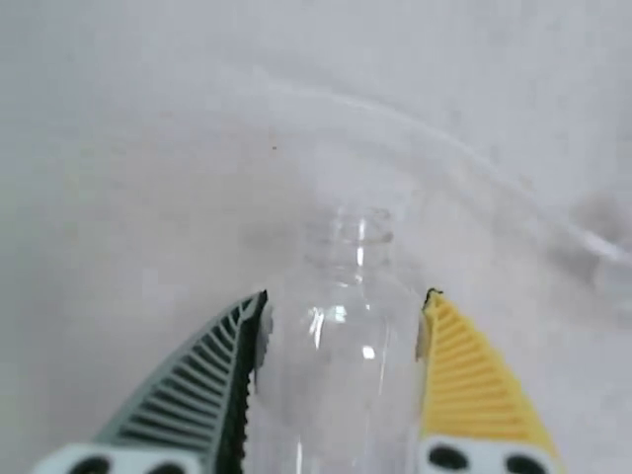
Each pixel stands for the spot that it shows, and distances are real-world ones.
The segment joining the spot at pixel column 401, row 133 and the spot at pixel column 559, row 237 has a length of 54 mm.
The spot at pixel column 513, row 276 lies at a distance from the spot at pixel column 194, row 187 of about 98 mm.
In this image, the depth of the spot at pixel column 579, row 428 is roughly 148 mm.
The range from the camera to the spot at pixel column 559, row 237 is 128 mm.
The spot at pixel column 139, row 166 lies at roughly 130 mm from the camera.
The depth at the spot at pixel column 401, row 133 is 121 mm.
